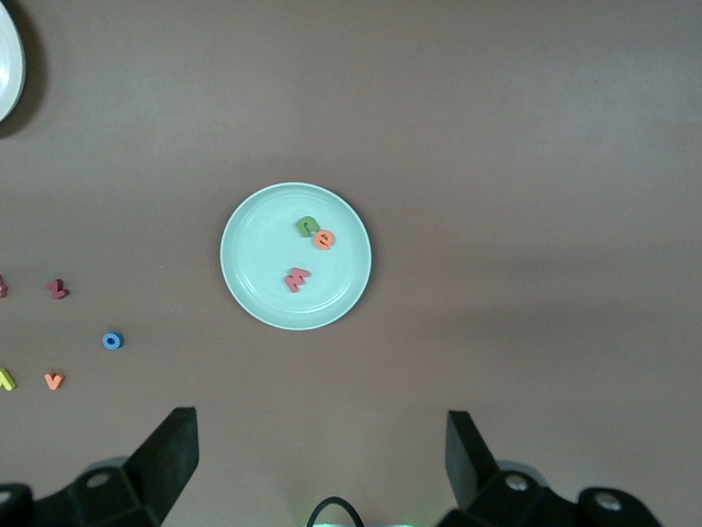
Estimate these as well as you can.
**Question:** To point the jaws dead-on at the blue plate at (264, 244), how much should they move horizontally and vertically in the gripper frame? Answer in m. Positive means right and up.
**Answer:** -0.105, 0.040

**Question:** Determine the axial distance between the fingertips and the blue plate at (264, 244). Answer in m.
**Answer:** 0.419

